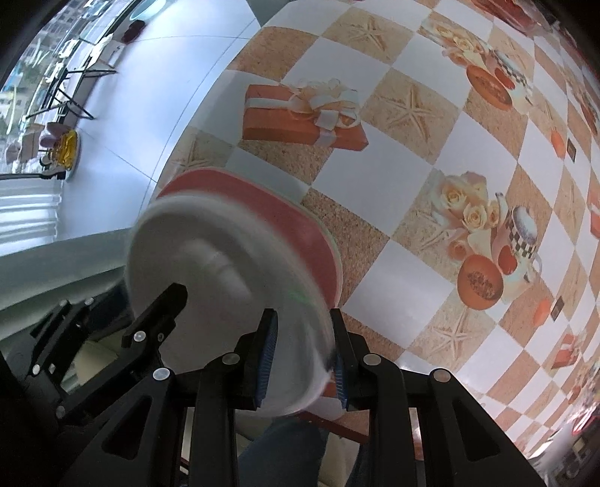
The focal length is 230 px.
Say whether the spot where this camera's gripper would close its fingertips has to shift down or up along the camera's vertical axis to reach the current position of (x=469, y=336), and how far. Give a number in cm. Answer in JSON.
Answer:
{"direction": "down", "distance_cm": 3.3}

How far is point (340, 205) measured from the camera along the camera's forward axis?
0.513 feet

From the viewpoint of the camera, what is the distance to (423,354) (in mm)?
162

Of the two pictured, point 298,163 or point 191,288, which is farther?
point 298,163

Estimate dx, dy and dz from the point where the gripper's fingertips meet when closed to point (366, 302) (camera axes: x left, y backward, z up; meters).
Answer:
(-0.046, -0.035, 0.002)

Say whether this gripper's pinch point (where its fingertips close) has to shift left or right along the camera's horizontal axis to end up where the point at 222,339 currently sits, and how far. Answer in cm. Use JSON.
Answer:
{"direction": "left", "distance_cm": 5.2}

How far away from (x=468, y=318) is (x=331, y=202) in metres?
0.146

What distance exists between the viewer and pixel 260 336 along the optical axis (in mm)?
87

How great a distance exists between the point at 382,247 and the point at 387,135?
0.266ft

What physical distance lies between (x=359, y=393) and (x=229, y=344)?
0.313ft

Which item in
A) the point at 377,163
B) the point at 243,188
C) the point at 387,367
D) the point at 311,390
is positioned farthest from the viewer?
the point at 377,163

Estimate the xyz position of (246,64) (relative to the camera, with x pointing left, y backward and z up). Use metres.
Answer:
(0.049, -0.146, 0.166)

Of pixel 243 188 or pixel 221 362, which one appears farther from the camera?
pixel 243 188

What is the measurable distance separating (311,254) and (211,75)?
38.84 inches

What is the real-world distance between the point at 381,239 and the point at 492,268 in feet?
0.333

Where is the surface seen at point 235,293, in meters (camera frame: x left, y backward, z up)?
(0.039, -0.129, -0.022)

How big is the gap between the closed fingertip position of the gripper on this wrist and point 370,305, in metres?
0.060

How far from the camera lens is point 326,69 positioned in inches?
5.44

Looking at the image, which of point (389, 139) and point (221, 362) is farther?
point (389, 139)

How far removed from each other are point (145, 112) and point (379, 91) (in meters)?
1.148

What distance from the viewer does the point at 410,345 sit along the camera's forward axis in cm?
16.3

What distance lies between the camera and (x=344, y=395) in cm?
6.7

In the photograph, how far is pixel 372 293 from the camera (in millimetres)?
162

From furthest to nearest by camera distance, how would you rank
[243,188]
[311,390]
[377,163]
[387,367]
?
[377,163]
[243,188]
[311,390]
[387,367]

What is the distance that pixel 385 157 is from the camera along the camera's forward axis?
0.145 m

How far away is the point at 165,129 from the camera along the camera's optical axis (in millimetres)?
741

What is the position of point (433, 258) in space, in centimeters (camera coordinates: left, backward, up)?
(-9.5, -15.0, -0.2)
